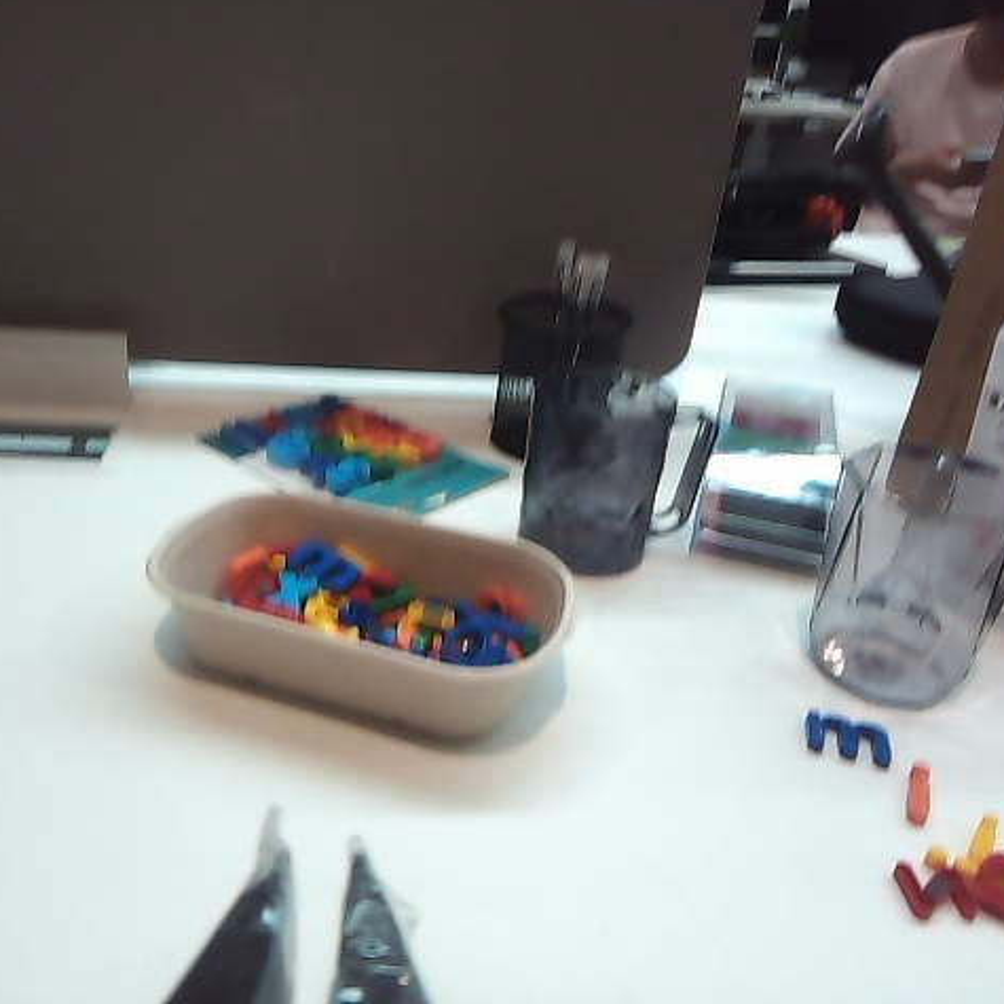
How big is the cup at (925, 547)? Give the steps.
Physical size ≈ 12.2 cm
Edge pixels: (874, 701), (956, 454)
Apparent size = sqrt((956 - 874)^2 + (701 - 454)^2) = 260 px
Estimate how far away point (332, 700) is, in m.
0.41
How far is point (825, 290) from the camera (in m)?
1.14
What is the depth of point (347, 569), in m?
0.46
